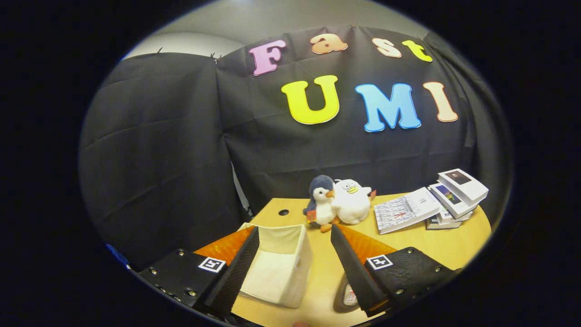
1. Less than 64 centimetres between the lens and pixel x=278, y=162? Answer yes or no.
No.
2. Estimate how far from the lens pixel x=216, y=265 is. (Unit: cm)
Roughly 6.1 centimetres.
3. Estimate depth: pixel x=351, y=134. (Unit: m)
Roughly 0.755 metres.
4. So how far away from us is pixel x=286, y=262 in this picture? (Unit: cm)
Roughly 39.3 centimetres.
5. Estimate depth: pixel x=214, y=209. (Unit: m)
Roughly 0.854 metres.
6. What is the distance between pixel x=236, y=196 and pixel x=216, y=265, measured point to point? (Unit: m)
Roughly 1.058 metres.
